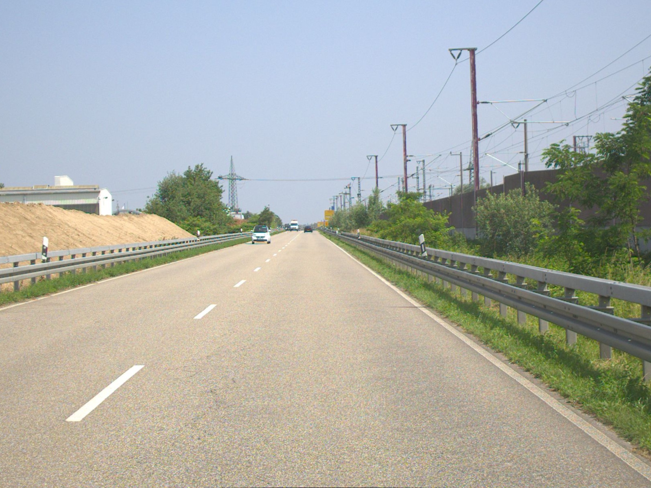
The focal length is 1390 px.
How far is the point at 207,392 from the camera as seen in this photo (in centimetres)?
1261

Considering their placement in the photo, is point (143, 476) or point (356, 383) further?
point (356, 383)

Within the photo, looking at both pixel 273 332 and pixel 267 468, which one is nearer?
pixel 267 468

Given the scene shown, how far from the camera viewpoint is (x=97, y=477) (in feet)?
27.4

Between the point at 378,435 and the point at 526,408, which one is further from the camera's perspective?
the point at 526,408

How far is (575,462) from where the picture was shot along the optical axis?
29.6 ft

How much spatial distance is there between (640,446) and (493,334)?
867 centimetres

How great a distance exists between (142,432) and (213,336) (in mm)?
8556

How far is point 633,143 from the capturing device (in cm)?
2942

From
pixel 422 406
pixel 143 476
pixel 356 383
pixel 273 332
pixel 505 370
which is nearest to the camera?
pixel 143 476

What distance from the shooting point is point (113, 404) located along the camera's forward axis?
11687 mm

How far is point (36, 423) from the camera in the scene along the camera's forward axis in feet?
34.7

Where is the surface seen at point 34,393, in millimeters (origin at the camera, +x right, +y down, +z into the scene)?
(-2617, 1332, 12524)

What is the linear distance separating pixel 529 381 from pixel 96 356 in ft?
16.9

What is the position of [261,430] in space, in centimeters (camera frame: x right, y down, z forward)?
(-48, 138, 1035)

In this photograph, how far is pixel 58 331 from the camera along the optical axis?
19.7m

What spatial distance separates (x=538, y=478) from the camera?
8426 millimetres

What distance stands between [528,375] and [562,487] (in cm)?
602

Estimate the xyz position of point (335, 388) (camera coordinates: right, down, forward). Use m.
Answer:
(0.09, 1.34, 13.03)

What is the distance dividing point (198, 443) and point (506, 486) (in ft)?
8.00

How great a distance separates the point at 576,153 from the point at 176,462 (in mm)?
22770

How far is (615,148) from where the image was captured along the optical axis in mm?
29470

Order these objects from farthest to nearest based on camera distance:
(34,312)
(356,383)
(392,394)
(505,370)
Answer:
(34,312), (505,370), (356,383), (392,394)
